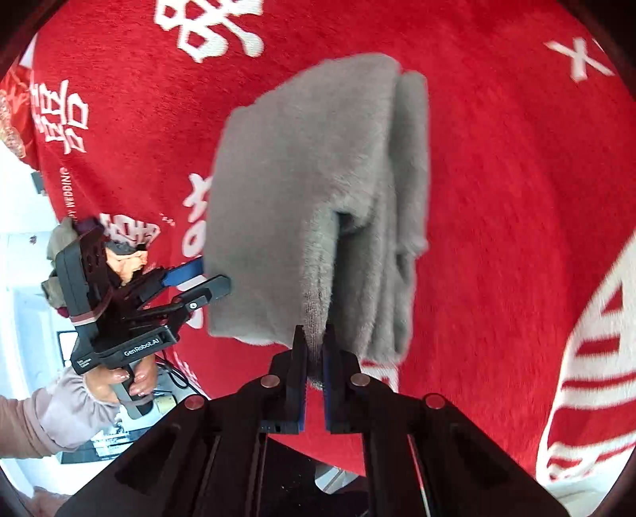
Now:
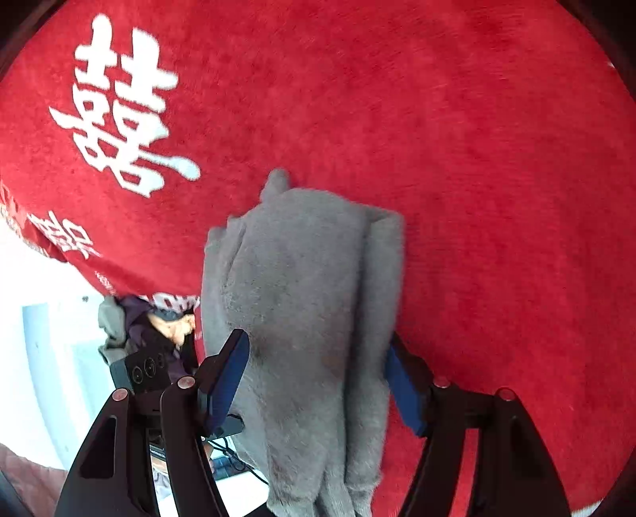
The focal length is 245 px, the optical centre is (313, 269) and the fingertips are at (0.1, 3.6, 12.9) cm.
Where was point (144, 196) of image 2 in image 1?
[194, 61]
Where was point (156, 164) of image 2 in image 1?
[231, 32]
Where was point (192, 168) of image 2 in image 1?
[258, 46]
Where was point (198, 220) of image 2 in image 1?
[224, 101]
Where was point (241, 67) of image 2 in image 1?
out of view
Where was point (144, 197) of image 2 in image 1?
[193, 61]
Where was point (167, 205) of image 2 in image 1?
[207, 76]
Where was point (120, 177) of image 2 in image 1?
[185, 37]
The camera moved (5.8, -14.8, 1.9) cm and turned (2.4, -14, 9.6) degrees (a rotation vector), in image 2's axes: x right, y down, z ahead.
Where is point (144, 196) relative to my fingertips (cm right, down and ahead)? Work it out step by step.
In image 1: (194, 61)
Lens distortion: too large to triangulate
Estimated depth ≈ 23.1 cm
Right of the camera ≈ -20.1 cm
Down from the camera ≈ -8.6 cm
Offset = (right, down, depth) - fingertips = (-20.1, -8.6, 23.1) - (0.1, 3.6, 12.9) = (-20.2, -12.2, 10.2) cm
Is that point where the fingertips would close? no
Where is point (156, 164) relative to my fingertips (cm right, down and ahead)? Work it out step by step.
In image 1: (231, 32)
Lens distortion: too large to triangulate
Estimated depth ≈ 18.7 cm
Right of the camera ≈ -15.3 cm
Down from the camera ≈ -10.3 cm
Offset = (right, down, depth) - fingertips = (-15.3, -10.3, 18.7) - (0.1, 3.6, 12.9) = (-15.4, -13.9, 5.8) cm
Is that point where the fingertips would close? no
